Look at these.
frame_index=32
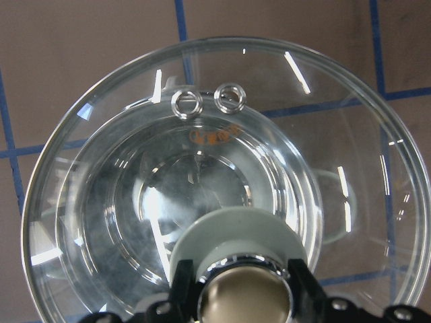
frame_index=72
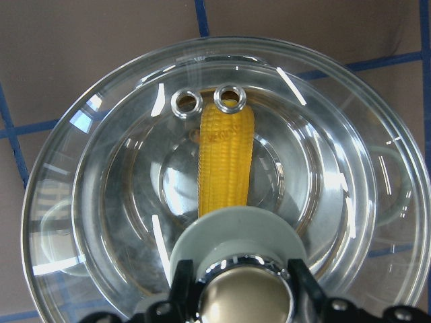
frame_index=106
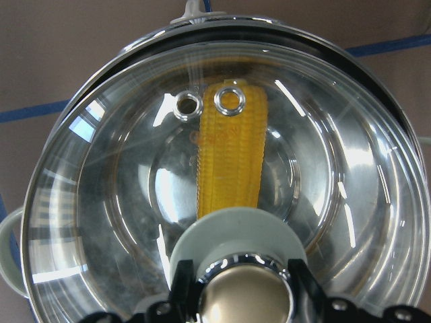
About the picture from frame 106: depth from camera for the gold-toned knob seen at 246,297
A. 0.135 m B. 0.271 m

A

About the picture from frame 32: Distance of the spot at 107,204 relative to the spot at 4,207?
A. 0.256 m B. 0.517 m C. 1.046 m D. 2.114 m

A

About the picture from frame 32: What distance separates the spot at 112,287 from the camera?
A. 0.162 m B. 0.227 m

B

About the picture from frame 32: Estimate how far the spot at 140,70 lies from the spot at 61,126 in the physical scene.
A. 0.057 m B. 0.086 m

A

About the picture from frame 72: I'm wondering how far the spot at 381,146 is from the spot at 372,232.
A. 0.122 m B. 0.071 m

B

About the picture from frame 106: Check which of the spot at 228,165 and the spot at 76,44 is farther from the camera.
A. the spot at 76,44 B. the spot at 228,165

A

